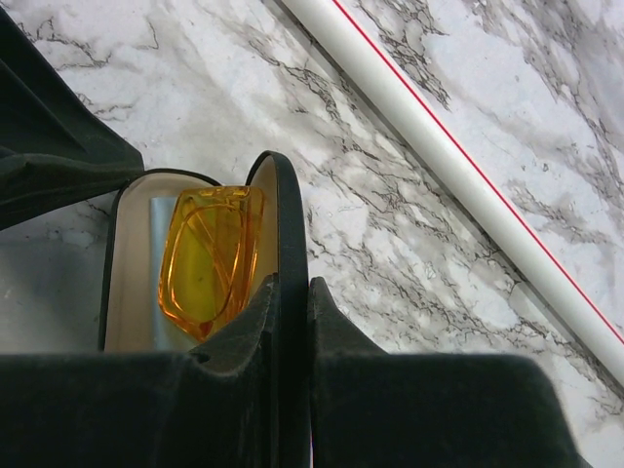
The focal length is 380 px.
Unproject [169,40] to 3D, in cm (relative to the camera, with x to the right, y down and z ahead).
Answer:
(-7.7, -10.4, 20.1)

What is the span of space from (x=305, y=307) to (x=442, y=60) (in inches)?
9.07

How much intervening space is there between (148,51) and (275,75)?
0.069 meters

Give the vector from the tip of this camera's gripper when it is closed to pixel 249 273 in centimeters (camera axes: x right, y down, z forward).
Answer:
(-2.2, -0.4, 1.5)

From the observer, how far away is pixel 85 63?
184mm

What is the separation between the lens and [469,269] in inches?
10.46

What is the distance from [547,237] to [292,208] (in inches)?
9.83

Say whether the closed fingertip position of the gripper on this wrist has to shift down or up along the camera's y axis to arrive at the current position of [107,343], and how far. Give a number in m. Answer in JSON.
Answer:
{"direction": "down", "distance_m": 0.029}

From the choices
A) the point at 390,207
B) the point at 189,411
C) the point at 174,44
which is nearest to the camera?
the point at 189,411

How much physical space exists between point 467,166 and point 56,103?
213mm

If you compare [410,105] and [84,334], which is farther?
[410,105]

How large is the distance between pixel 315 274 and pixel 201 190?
0.083 meters

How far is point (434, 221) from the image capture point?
0.258m

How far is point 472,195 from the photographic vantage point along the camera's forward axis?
0.806 feet

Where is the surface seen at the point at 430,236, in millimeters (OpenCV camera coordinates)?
(77, 0, 256)

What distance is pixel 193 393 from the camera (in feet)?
0.143

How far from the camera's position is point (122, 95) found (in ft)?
0.622

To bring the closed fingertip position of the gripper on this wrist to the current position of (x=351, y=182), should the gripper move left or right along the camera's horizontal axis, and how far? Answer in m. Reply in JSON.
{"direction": "right", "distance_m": 0.028}

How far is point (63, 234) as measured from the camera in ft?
0.573

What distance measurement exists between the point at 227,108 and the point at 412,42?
0.144 m

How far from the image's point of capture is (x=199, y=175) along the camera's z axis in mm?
191

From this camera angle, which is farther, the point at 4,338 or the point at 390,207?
the point at 390,207

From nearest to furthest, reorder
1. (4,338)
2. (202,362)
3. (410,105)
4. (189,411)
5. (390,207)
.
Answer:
(189,411) < (202,362) < (4,338) < (410,105) < (390,207)

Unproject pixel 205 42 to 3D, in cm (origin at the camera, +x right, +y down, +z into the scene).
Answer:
(-6.0, -10.7, 20.8)

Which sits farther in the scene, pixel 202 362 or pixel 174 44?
pixel 174 44

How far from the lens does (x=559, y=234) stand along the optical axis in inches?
12.04

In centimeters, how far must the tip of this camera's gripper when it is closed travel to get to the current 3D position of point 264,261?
1.7
